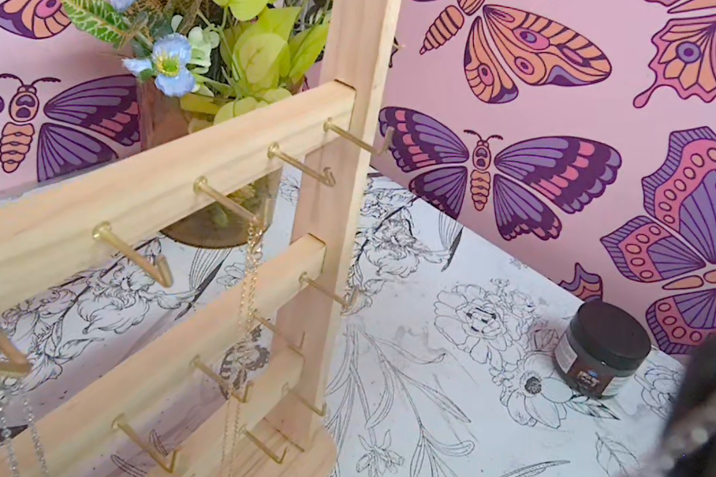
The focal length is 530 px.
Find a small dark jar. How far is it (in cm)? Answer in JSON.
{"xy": [604, 346], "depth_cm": 49.1}
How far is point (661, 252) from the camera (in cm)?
60.2
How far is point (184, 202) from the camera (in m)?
0.19
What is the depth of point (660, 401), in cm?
53.1
